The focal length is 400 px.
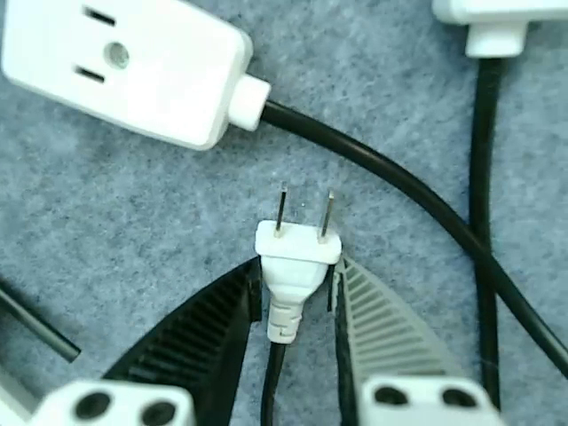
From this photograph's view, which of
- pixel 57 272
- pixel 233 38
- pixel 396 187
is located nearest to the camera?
pixel 233 38

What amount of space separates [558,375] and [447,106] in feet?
0.34

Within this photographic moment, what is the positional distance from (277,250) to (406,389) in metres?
0.05

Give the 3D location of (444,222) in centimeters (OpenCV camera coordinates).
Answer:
(4.5, 0.3, 11.3)

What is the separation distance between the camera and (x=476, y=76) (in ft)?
0.33

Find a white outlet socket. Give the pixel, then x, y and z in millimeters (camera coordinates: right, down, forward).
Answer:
(124, 58), at (-35, -33, 87)

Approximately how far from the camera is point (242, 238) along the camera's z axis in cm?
12.2

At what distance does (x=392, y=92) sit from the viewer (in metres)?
0.10

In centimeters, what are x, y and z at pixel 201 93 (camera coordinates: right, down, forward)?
(-1.8, -2.6, 8.8)

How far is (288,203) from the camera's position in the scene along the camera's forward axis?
11.7cm

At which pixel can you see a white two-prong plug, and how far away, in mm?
(298, 248), 112 mm

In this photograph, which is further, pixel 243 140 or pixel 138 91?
pixel 243 140

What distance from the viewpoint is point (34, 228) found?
12.5 centimetres

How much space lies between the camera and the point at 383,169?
0.11 meters

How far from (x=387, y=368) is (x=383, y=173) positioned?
49mm

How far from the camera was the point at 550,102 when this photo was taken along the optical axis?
0.10 metres

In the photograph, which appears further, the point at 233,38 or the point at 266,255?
the point at 266,255

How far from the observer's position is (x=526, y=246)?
11.9cm

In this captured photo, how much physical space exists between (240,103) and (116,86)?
0.088ft
